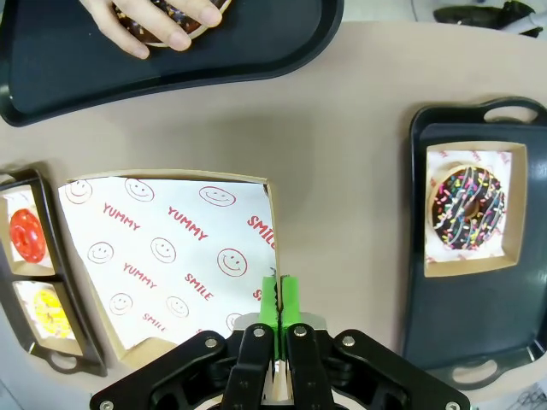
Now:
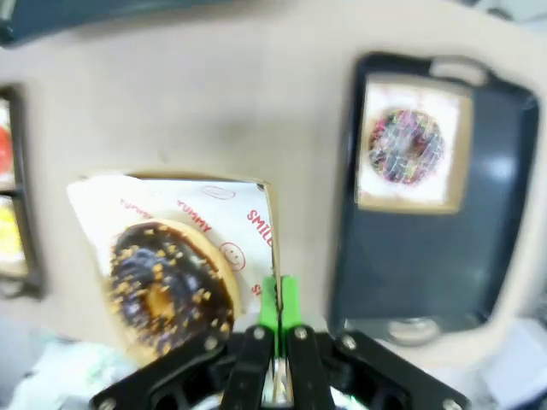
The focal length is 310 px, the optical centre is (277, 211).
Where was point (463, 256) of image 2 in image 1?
[521, 297]
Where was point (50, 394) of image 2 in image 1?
out of view
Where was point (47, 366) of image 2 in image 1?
out of view
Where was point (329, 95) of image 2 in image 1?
[385, 160]
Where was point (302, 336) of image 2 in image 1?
on the gripper
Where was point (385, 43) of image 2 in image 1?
[437, 95]
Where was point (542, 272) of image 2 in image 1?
out of view
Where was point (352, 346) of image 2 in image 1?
on the gripper
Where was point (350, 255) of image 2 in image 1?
[415, 315]
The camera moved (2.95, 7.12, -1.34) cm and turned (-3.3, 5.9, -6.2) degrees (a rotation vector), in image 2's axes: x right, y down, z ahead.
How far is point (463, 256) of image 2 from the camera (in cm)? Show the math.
Match in image 1: (521, 297)
Lens distortion: too large to triangulate
Depth by eye ≈ 38.7 cm
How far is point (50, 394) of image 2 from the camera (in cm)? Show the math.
Match in image 1: out of view, so can't triangulate
Depth by eye ≈ 49.4 cm
